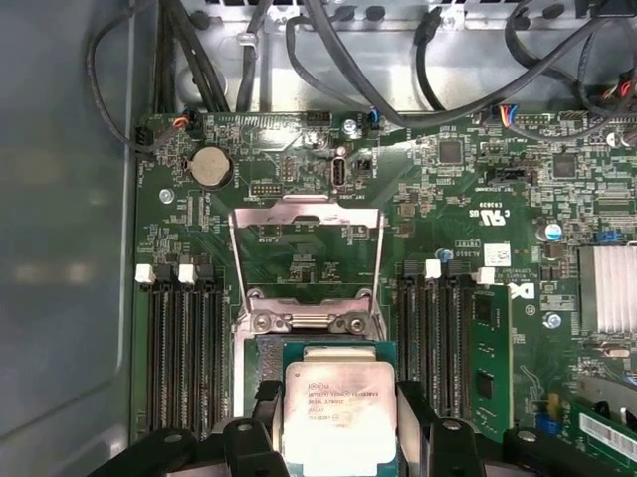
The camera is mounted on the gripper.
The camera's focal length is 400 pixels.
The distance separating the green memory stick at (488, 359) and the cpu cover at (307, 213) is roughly 0.108 m.
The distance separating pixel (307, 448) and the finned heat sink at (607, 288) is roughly 0.154 m.
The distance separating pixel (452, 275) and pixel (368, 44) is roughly 0.136 m.
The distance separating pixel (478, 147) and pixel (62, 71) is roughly 0.189 m.
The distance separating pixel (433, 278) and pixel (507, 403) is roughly 0.060 m.
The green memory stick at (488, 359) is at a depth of 0.175 m.
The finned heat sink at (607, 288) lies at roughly 0.182 m from the camera.
